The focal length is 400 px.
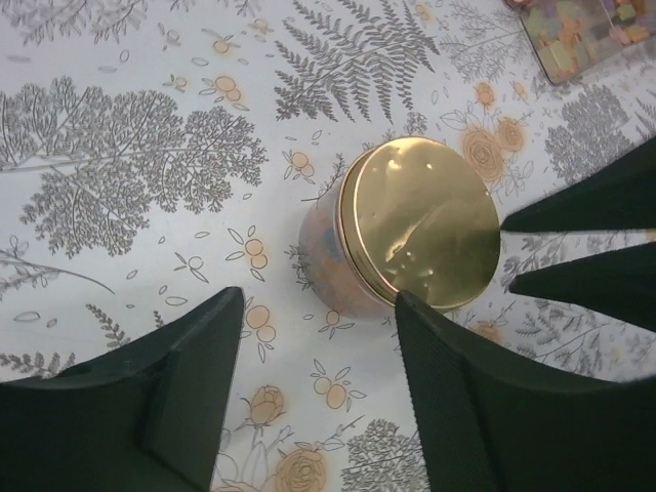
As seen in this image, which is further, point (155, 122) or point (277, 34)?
point (277, 34)

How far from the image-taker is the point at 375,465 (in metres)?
0.217

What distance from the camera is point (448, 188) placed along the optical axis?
0.189m

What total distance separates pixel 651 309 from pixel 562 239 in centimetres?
17.5

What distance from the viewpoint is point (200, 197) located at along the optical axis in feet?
0.685

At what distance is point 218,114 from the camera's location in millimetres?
223

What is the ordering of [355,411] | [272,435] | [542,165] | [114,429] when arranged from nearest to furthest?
[114,429] → [272,435] → [355,411] → [542,165]

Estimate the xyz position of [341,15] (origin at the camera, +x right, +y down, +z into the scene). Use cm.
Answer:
(1.5, -16.2, 27.6)

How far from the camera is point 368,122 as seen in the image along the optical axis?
0.265 metres

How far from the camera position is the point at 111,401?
0.061 m

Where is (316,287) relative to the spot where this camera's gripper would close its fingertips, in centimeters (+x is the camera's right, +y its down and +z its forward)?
(-0.1, 0.3, 7.1)

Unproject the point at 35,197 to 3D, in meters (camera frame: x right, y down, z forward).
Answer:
(-0.127, -0.023, 0.178)

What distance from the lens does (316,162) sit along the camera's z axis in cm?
24.2

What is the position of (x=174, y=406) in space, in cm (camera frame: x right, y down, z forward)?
(-3.1, 3.4, 8.6)

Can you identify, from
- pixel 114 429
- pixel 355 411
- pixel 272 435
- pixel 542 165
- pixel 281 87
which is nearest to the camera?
pixel 114 429

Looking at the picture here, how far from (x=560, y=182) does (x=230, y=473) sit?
33.1 centimetres

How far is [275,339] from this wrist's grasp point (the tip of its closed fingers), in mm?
70

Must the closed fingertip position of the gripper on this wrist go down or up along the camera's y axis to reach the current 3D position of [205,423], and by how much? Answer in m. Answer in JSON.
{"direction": "down", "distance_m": 0.030}

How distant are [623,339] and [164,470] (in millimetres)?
378

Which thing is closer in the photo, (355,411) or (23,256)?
(23,256)

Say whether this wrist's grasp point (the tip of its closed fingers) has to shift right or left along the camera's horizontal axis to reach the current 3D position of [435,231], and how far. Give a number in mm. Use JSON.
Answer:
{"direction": "right", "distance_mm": 53}

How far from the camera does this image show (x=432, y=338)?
103mm

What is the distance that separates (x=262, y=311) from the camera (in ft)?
0.688

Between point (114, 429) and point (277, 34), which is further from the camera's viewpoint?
point (277, 34)

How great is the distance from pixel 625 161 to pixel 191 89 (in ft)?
0.684

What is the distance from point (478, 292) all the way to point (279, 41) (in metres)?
0.191

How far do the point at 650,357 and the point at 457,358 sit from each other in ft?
1.200
